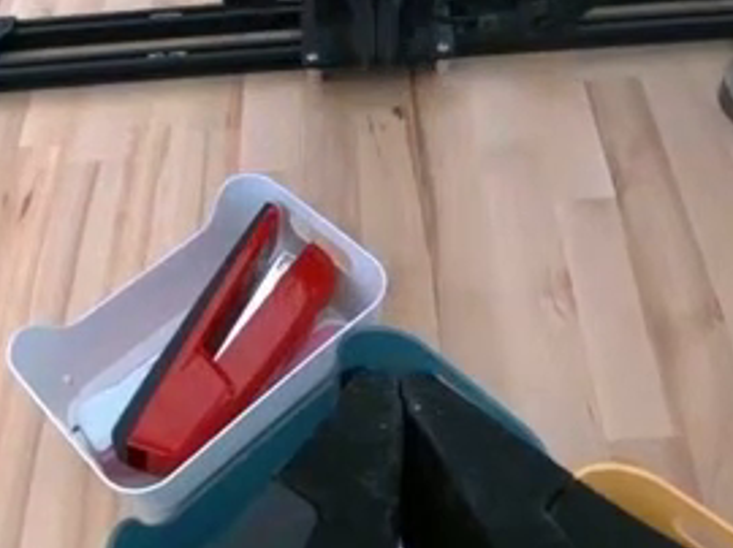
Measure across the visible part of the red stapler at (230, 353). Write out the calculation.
True size ≈ 5.9 cm
Edges: (185, 322), (270, 381)
Apparent size = sqrt((270 - 185)^2 + (381 - 322)^2) = 103 px
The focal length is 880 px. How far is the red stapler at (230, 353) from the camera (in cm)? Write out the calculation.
Depth = focal length * true size / apparent size = 880 * 5.9 / 103 = 50.4 cm
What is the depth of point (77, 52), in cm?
77.5
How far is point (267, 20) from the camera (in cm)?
77.6
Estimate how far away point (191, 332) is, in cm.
49.9
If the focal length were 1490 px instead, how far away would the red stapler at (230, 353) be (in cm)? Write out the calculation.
Depth = focal length * true size / apparent size = 1490 * 5.9 / 103 = 85.3 cm
